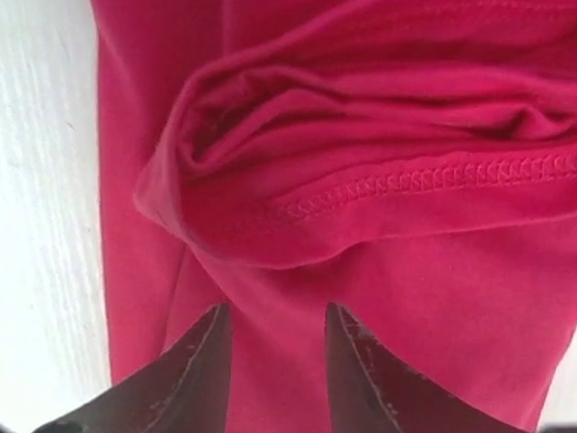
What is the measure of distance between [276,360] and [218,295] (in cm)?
2.9

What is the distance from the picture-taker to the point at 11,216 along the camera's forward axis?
19.9 cm

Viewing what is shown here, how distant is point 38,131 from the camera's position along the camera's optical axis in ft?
0.620

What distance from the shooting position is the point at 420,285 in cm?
17.5

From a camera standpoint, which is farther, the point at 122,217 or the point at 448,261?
the point at 122,217

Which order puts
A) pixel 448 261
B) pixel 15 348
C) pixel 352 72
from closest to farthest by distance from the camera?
pixel 352 72 < pixel 448 261 < pixel 15 348

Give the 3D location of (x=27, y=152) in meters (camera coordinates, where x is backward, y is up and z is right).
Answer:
(-0.191, 0.021, -0.085)

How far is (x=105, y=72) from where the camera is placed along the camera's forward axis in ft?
0.592

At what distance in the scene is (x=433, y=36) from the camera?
16.0 centimetres

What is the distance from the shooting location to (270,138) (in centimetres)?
15.9

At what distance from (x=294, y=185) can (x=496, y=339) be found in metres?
0.078

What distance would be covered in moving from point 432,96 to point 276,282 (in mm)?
68

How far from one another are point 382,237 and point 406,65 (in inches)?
1.94

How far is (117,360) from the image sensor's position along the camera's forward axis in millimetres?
216

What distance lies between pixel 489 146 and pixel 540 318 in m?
0.056

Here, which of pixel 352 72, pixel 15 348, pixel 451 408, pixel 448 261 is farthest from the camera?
pixel 15 348

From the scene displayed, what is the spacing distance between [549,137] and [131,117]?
0.122 m

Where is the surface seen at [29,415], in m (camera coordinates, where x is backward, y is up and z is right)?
(-0.230, -0.081, -0.105)

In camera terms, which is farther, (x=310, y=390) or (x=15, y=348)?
(x=15, y=348)

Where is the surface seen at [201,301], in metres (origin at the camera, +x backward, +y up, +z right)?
(-0.194, -0.029, -0.029)

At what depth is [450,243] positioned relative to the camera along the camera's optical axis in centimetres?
17.3

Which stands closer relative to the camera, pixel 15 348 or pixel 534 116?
pixel 534 116

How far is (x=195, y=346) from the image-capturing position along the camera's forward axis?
0.358 feet
